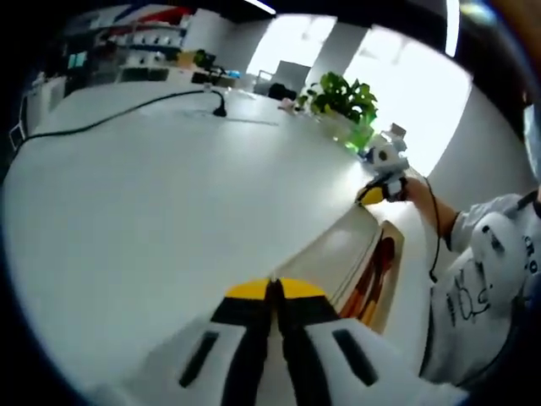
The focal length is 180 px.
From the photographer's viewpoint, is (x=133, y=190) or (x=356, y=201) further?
(x=356, y=201)

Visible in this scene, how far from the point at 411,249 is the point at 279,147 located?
35.6 centimetres

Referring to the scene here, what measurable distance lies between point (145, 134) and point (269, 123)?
14.48 inches

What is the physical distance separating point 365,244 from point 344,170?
0.939 feet

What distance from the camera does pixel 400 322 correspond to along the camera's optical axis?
0.428 ft

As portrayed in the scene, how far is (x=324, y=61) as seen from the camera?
7.186ft

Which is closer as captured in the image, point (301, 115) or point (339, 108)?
point (339, 108)

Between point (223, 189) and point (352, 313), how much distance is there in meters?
0.18

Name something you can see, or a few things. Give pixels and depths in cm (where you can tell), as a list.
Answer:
- black cable [126,110]
- white shirt [473,288]
- green plant [347,101]: 75.3 cm
- white table [168,194]: 15.0 cm

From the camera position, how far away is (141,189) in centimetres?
13.8

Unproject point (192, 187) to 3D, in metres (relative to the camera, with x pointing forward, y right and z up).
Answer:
(0.172, -0.088, 0.015)

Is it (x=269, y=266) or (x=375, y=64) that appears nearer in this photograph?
(x=269, y=266)

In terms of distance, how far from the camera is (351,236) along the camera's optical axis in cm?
20.7

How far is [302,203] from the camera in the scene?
0.769ft

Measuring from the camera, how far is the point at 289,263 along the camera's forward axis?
0.470 ft

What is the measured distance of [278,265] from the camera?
144mm

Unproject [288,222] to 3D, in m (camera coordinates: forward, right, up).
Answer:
(0.194, 0.014, -0.023)

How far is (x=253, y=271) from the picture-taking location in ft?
0.43
